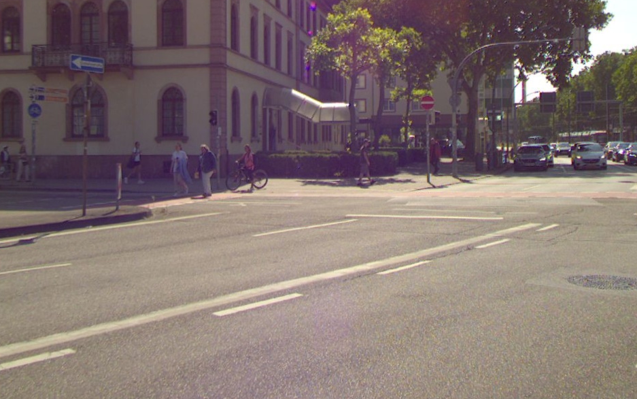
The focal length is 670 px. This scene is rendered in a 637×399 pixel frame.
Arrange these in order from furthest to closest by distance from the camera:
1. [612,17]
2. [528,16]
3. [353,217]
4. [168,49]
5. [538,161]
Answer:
[612,17] → [528,16] → [538,161] → [168,49] → [353,217]

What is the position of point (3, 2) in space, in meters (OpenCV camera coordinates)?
(-15.83, -9.45, 32.61)

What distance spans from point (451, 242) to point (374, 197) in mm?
9762

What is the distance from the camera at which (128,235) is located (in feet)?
38.4

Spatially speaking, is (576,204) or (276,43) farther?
(276,43)

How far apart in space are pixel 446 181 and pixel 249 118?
40.2 ft

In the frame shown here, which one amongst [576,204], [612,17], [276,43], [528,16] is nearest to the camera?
[576,204]

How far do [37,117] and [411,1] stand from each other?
84.0ft

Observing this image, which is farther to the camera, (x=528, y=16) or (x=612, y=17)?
(x=612, y=17)

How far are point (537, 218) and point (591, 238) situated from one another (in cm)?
307

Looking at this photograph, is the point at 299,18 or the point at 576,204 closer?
the point at 576,204

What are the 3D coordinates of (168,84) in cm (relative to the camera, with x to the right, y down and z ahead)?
(-710, -522, 3126)

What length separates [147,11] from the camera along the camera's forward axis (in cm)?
3118

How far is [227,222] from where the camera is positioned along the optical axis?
1332 centimetres

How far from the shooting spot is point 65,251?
10.1 m

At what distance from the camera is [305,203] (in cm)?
1769

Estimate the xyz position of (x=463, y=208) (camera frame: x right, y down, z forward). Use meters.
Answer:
(3.33, 0.17, 15.85)

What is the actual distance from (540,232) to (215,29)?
2270cm

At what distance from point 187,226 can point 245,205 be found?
473 cm

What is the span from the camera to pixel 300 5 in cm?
4739

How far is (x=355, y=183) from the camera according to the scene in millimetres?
27018

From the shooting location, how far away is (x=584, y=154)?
37.8 m

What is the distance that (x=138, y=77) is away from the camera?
31521mm
